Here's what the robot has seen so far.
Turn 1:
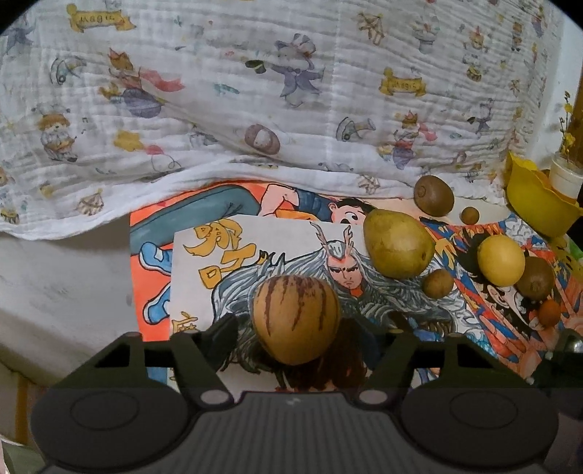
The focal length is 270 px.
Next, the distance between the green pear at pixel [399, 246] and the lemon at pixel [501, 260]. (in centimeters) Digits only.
13.7
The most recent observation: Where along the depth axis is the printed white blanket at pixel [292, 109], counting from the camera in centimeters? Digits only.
23.5
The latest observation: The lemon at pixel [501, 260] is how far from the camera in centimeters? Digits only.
22.3
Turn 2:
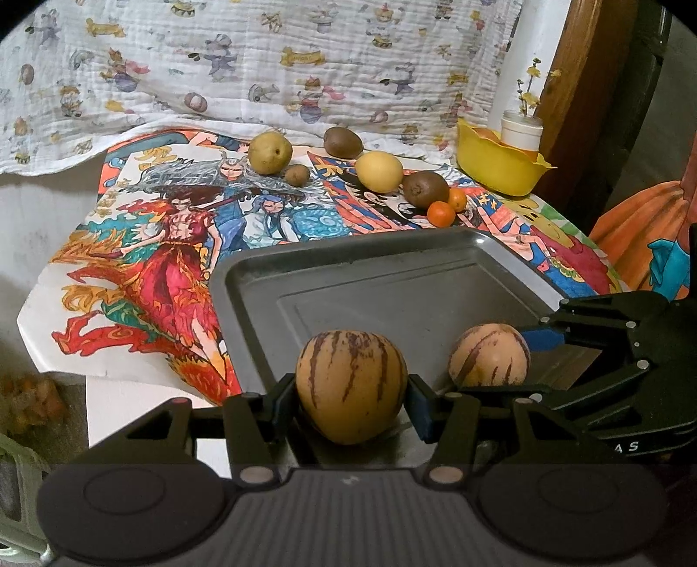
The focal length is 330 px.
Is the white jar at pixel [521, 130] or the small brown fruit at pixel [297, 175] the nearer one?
small brown fruit
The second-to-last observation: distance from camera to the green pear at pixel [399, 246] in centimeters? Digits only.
20.3
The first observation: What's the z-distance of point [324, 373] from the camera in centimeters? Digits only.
15.3
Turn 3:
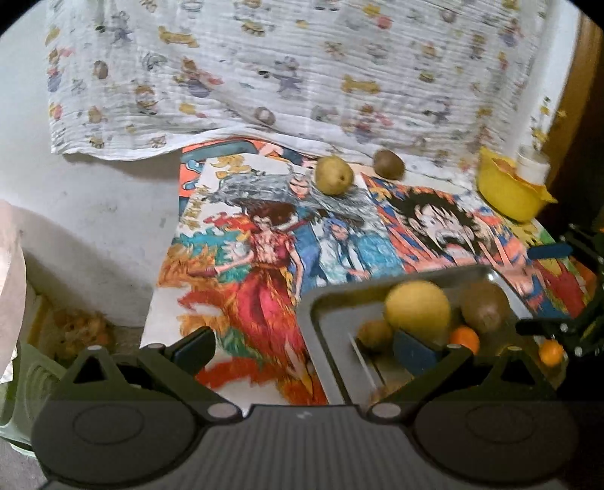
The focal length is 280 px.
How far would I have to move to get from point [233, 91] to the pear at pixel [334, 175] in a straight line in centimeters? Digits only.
22.3
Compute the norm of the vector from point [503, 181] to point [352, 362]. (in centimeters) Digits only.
51.3
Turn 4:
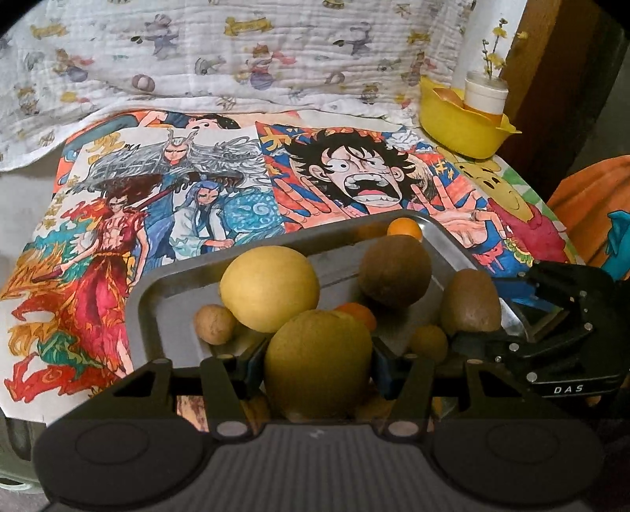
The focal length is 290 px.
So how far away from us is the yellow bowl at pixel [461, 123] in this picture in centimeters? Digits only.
40.9
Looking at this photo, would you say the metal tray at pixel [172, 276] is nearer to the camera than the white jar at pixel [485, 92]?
yes
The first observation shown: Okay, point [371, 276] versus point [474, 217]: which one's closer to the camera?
point [371, 276]
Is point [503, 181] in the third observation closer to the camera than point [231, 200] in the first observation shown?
no
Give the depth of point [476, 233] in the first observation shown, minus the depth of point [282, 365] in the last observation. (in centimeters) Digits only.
20.3
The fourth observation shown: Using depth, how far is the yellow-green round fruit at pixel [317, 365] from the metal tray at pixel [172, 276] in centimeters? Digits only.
14.1
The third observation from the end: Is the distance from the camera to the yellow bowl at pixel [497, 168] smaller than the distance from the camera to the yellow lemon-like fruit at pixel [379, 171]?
no
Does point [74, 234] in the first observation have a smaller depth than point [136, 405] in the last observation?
no
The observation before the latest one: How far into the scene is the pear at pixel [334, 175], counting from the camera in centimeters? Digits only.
36.7
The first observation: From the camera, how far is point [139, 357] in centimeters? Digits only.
7.3
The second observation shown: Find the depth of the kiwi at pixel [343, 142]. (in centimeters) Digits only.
46.2
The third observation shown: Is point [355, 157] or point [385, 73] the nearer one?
point [385, 73]
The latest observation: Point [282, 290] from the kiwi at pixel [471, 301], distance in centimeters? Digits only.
13.4
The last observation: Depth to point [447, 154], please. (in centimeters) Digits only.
46.9
